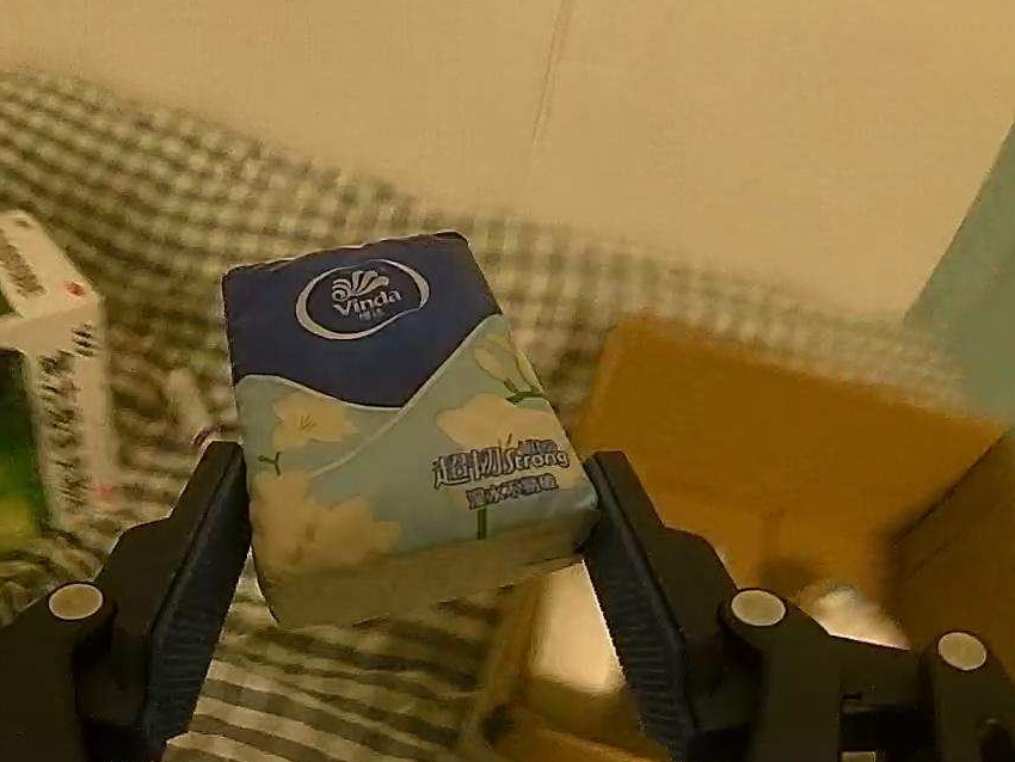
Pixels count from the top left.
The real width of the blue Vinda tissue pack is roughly 4.7 centimetres.
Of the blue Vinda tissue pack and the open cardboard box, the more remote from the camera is the open cardboard box.
